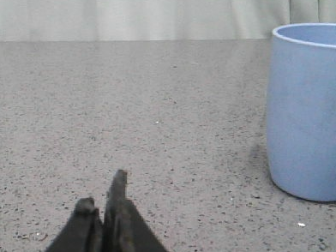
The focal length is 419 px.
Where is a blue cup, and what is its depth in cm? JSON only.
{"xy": [322, 110], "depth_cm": 24.7}
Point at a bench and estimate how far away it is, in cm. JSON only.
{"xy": [7, 136], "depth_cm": 38.5}
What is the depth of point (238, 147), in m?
0.357
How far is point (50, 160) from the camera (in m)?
0.341
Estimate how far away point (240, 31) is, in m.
0.764
